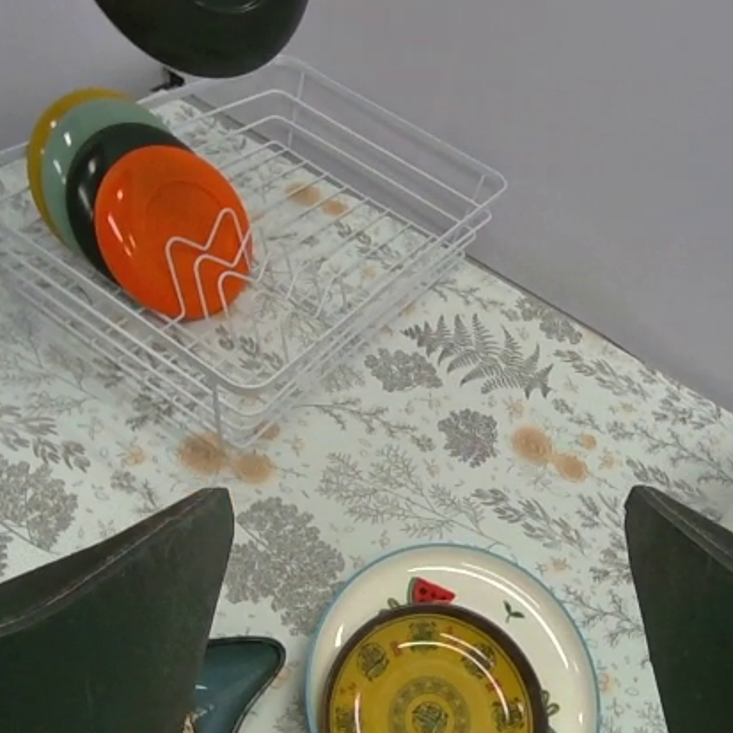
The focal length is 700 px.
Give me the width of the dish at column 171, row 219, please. About 147 mm, judging by the image.
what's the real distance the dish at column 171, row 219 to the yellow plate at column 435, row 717 Close to 451 mm.
